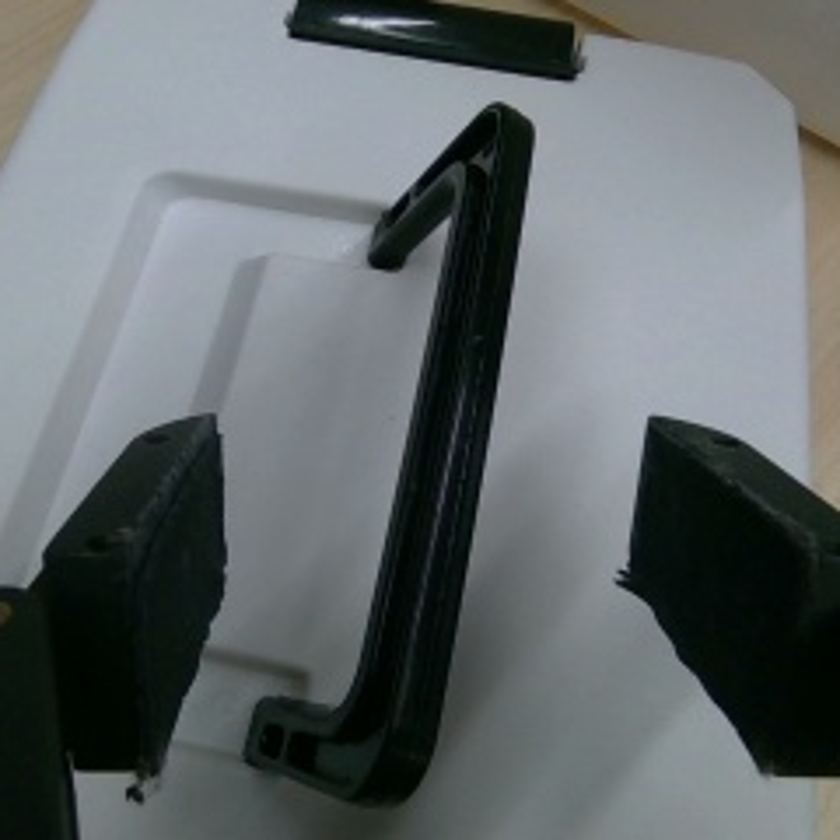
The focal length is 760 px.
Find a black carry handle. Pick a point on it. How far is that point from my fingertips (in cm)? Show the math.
Where the fingertips would meet: at (429, 470), depth: about 11.4 cm
Black carry handle: at (355, 747), depth: about 9.5 cm
Forward = object depth - fingertip depth = 9.5 - 11.4 = -1.9 cm
Right of the fingertips: about -1.1 cm
Down from the fingertips: about 3.3 cm
Distance = sqrt(forward^2 + right^2 + down^2) = sqrt((-1.9)^2 + (-1.1)^2 + 3.3^2) = 4.0 cm
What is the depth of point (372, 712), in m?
0.10
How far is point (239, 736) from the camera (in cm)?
12.8
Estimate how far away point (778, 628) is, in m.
0.07
